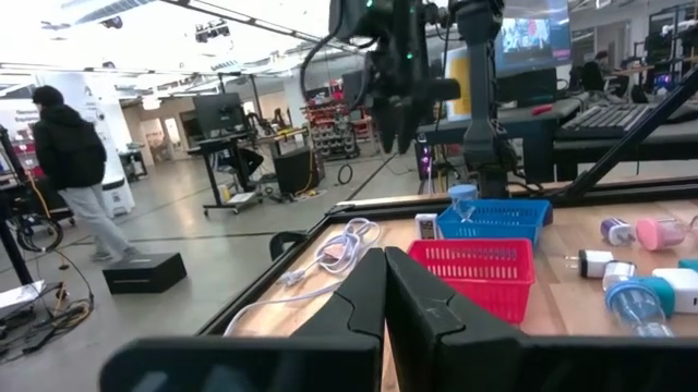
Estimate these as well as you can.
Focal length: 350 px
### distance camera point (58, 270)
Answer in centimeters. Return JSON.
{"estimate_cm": 332.3}

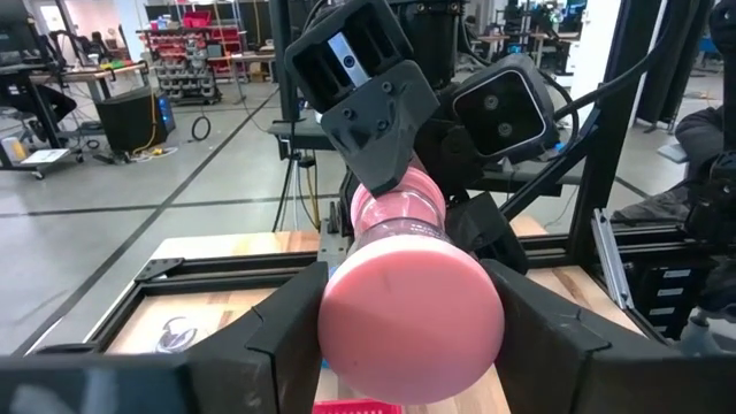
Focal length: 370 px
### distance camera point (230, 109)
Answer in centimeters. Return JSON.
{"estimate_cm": 510.9}

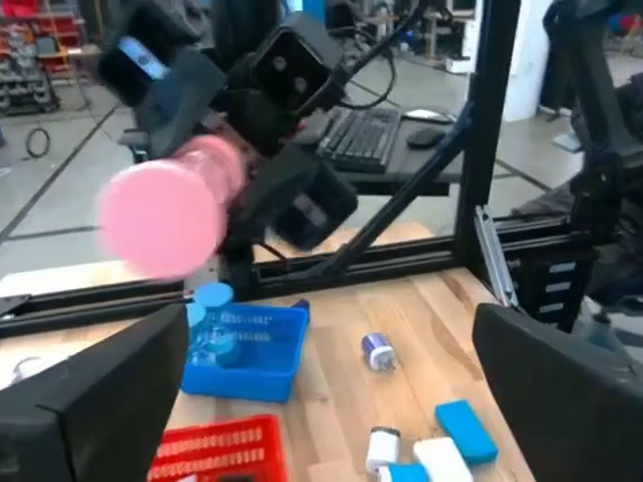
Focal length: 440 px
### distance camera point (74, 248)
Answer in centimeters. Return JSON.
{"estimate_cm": 240.7}

